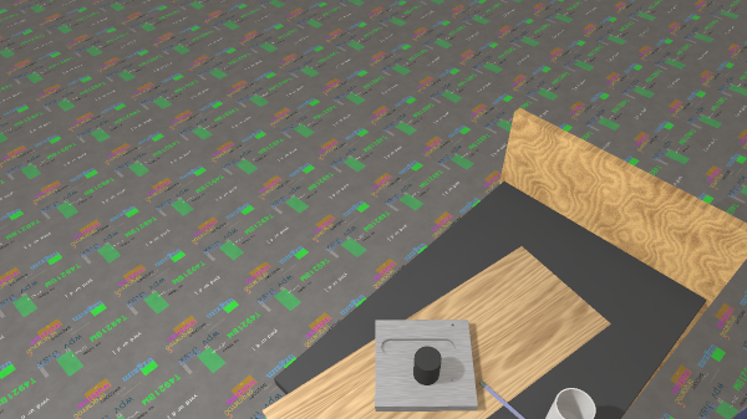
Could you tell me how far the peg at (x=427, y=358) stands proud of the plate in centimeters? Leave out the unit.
5.7
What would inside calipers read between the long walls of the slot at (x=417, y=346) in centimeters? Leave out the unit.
3.5
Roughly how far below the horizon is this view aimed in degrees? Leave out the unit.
47
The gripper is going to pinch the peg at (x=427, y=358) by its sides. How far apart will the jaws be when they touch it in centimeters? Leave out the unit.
4.8
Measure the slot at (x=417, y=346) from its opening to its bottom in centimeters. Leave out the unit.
0.7
